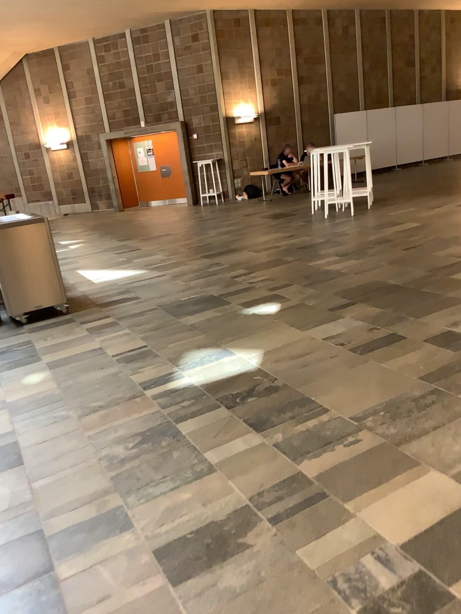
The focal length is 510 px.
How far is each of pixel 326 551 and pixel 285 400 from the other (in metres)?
1.16

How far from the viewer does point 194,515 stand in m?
2.13

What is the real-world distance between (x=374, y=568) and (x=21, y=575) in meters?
1.30

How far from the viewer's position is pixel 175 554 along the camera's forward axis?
194cm

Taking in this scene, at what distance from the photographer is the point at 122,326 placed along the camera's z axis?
4.64m

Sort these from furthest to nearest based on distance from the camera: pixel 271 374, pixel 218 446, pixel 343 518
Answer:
pixel 271 374, pixel 218 446, pixel 343 518

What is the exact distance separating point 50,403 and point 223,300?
211cm

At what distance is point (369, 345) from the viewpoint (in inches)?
141

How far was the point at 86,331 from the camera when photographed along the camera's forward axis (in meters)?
4.64

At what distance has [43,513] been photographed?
226cm

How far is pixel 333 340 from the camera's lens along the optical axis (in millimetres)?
3758

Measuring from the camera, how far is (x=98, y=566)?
6.33ft

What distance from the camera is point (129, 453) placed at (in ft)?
8.65

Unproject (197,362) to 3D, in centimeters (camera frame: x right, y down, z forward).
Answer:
(-23, 44, 365)

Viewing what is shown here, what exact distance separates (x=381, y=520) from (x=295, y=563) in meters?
0.40

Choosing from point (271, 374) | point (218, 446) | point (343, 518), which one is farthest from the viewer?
point (271, 374)

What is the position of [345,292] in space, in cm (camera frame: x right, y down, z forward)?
(108, -7, 475)

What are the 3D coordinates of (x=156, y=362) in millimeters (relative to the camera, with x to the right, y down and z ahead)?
(-538, 455, 3746)

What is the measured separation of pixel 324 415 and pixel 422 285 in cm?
235

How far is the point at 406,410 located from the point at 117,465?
4.99 feet

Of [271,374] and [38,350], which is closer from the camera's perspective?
[271,374]

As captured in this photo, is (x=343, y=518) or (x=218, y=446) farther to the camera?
(x=218, y=446)

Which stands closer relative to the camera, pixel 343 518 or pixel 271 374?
pixel 343 518
